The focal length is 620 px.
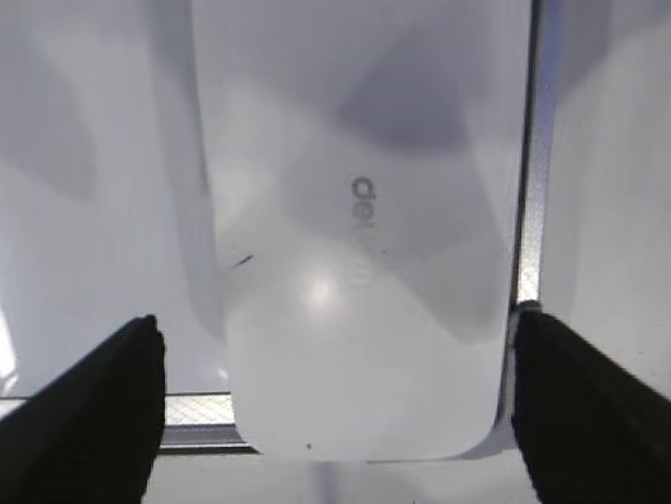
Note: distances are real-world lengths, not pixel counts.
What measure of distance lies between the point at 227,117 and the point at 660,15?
10.6cm

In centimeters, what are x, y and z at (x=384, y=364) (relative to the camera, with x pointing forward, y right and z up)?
(14.4, 1.1, -2.6)

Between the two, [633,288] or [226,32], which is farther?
[633,288]

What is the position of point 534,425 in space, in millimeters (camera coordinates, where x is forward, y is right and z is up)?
(110, 35, -30)

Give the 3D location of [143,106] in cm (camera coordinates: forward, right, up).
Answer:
(15.4, -4.7, 3.6)

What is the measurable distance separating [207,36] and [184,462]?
0.143 metres

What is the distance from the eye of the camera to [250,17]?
0.370 feet

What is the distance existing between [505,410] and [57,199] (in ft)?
0.452

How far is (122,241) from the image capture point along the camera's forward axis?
169 millimetres

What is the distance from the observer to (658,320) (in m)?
0.181

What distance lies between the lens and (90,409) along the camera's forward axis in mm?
88

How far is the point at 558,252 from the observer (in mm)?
173

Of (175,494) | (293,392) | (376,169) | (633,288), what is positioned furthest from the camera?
(175,494)

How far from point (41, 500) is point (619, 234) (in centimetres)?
15.1

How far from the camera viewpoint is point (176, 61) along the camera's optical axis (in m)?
0.149

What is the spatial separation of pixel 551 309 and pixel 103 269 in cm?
12.7

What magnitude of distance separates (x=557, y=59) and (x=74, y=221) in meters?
0.130

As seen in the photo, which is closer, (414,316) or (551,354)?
(551,354)

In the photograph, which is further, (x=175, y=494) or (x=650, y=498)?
(x=175, y=494)

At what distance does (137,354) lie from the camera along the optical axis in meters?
0.104

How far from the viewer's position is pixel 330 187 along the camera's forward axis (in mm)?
125

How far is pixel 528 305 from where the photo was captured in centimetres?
16.9

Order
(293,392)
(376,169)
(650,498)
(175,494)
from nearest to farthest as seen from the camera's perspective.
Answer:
(650,498) < (376,169) < (293,392) < (175,494)
